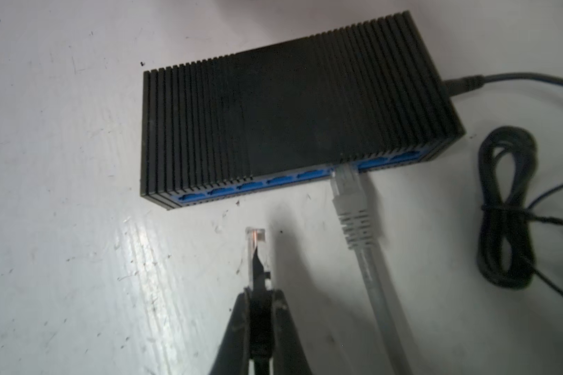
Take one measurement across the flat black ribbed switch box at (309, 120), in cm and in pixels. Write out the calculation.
Actual size ≈ 6.8 cm
Edges: (294, 39), (320, 179)
Apparent size = sqrt((320 - 294)^2 + (179 - 39)^2) = 142 px
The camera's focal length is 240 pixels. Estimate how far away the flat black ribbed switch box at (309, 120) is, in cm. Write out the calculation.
Depth = focal length * actual size / apparent size = 240 * 6.8 / 142 = 11.5 cm
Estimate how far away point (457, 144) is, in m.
0.120
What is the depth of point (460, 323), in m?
0.098
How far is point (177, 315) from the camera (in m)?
0.112
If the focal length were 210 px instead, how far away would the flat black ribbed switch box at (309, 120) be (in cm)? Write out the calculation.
Depth = focal length * actual size / apparent size = 210 * 6.8 / 142 = 10.1 cm
